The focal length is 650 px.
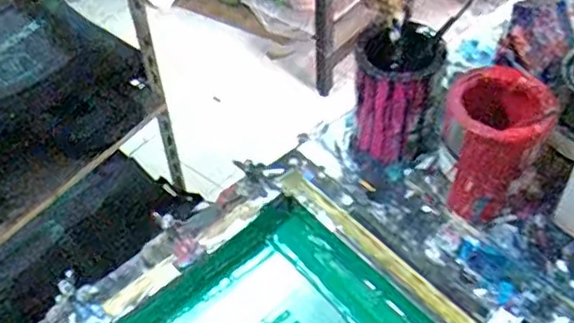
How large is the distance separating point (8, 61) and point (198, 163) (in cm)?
84.8

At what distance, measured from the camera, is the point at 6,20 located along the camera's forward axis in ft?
4.496

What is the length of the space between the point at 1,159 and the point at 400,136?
90.9cm

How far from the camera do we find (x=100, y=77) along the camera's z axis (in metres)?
1.465

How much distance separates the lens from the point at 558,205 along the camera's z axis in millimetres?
727

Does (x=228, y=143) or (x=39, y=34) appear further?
(x=228, y=143)

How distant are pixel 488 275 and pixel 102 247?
3.028ft

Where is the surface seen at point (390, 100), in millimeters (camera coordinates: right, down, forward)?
(126, -74, 791)

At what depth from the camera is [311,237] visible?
0.759 meters

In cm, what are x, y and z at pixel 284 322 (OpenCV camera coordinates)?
(-0.3, 17.5, 71.0)

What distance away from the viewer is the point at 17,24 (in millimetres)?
1384

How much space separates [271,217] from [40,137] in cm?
82.8

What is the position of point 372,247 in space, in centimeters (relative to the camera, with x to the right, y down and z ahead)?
(9.4, 9.5, 72.0)

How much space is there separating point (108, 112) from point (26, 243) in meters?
0.331

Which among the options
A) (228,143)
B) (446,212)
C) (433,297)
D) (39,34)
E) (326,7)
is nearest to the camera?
(433,297)

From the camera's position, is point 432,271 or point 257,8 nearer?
point 432,271

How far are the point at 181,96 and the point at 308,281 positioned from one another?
4.922ft

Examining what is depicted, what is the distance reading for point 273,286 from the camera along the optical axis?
0.741 metres

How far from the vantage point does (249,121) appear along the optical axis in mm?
2170

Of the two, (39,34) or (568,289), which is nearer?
(568,289)

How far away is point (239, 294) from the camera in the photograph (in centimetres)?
74.2

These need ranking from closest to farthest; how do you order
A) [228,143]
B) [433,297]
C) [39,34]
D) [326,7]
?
[433,297], [39,34], [326,7], [228,143]

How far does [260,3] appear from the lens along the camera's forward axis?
2063mm
